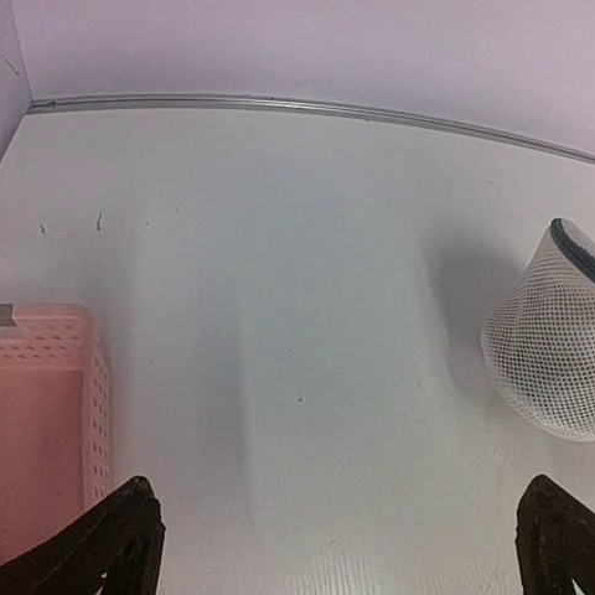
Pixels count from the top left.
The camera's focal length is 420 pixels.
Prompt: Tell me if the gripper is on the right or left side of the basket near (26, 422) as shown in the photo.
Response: right

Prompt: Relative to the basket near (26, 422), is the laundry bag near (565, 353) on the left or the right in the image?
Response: right

